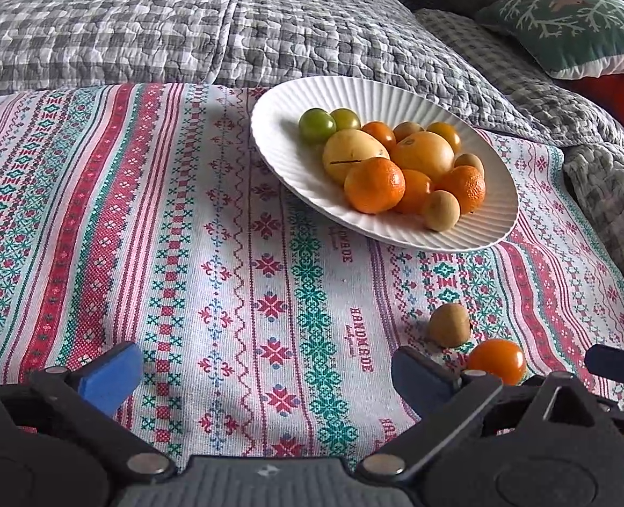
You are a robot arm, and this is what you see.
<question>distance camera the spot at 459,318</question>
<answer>approx. 21.4 centimeters</answer>
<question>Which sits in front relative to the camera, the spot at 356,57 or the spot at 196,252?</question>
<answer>the spot at 196,252</answer>
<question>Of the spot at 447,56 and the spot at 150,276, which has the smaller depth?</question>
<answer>the spot at 150,276</answer>
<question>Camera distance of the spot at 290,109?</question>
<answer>approx. 30.4 centimeters</answer>
